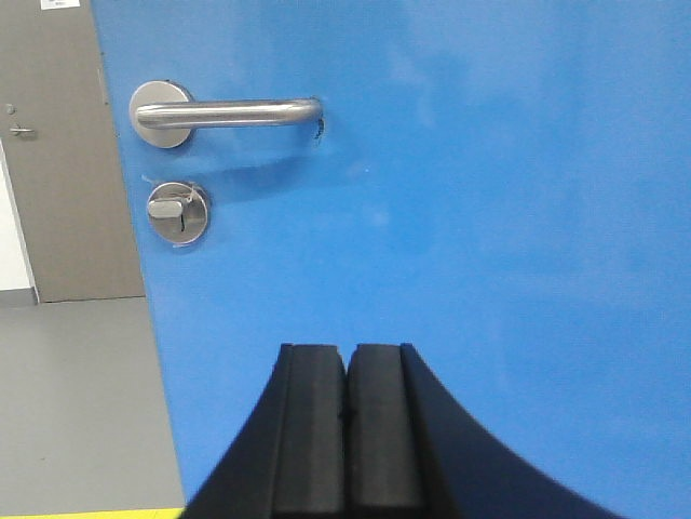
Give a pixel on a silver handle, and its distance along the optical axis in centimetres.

221,111, 36.9 centimetres

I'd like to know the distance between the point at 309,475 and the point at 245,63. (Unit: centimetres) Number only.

38.4

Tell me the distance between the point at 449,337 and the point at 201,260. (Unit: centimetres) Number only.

22.7

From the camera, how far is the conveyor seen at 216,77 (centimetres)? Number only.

Conveyor not visible

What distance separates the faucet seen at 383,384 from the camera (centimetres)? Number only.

Faucet not found

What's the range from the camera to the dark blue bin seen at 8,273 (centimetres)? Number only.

Dark blue bin not visible

